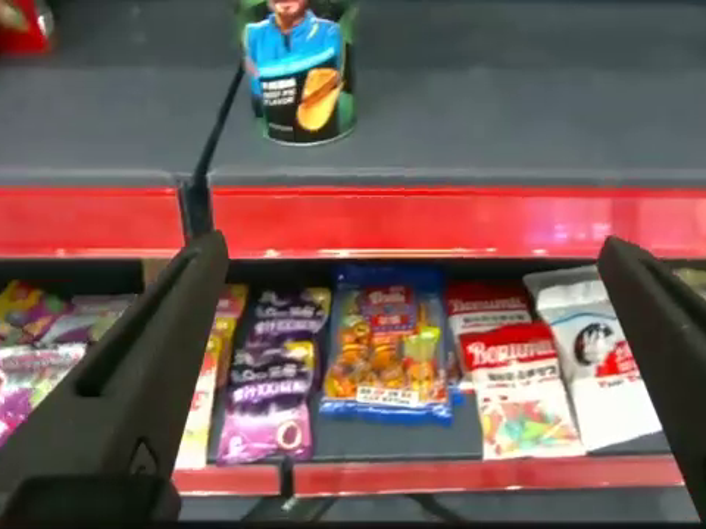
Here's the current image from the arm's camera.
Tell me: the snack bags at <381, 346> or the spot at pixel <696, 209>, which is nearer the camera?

The spot at pixel <696, 209> is in front.

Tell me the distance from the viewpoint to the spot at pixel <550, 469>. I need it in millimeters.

It's roughly 570 millimeters from the lens.

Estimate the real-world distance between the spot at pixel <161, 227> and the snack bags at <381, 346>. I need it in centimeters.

It comes to 40.2 centimeters.

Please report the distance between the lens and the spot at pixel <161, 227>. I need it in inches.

It's roughly 10.9 inches from the lens.

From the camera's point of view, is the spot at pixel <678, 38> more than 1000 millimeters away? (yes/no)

No

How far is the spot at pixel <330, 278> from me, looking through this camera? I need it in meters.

About 0.720 meters from the camera.

